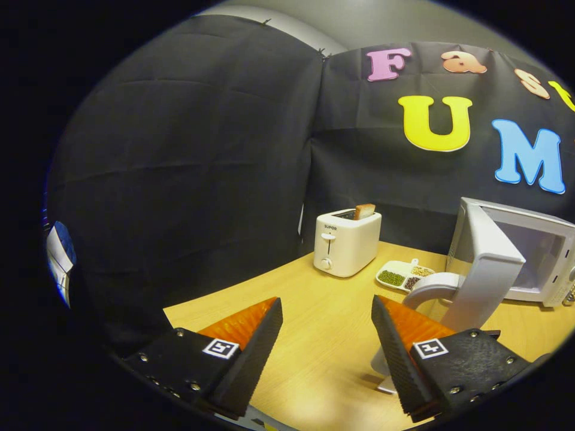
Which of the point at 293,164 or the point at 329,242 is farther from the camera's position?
the point at 293,164

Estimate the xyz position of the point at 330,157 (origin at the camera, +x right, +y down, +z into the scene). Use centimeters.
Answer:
(18.5, -30.1, 83.4)

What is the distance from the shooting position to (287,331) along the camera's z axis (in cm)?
26.7

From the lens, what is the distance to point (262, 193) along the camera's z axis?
765 mm

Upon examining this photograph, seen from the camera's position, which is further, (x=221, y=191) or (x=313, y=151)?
(x=313, y=151)

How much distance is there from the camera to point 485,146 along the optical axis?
0.373 m

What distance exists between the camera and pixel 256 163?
72.4 cm

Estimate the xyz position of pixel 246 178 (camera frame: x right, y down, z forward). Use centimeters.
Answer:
(-15.7, -15.6, 71.5)

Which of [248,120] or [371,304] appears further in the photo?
[248,120]

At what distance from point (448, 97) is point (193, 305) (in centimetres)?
109.5

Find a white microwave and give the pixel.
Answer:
(547, 263)

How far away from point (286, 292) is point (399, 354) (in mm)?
341

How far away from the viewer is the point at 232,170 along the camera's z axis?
2.210 ft

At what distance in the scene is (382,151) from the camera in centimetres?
67.1

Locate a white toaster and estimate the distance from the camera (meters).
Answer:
(346, 242), 0.385 meters

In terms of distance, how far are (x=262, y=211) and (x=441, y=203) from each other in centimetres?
68.3

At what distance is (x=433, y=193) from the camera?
1.803 ft

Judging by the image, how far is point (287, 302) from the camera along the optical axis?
0.346 m

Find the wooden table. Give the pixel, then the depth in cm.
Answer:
(313, 359), 20.2 cm

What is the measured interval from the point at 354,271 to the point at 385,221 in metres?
0.376
